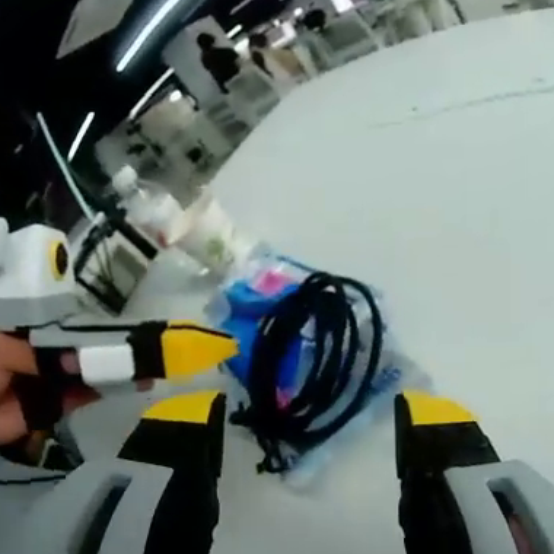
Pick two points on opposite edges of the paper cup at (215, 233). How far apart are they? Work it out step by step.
Real size ≈ 5.9 cm
Endpoints: (193, 256), (230, 219)
Size in the image = √((230 − 193)² + (256 − 219)²) = 52 px
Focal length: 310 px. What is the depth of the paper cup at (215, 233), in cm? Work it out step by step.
Depth = focal length × real size ÷ size in the image = 310 × 5.9 ÷ 52 = 35.2 cm
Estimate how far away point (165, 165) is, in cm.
432.0
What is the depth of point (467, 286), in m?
0.183
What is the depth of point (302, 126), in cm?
61.6
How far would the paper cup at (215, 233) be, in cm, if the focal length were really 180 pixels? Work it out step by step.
Depth = focal length × real size ÷ size in the image = 180 × 5.9 ÷ 52 = 20.4 cm
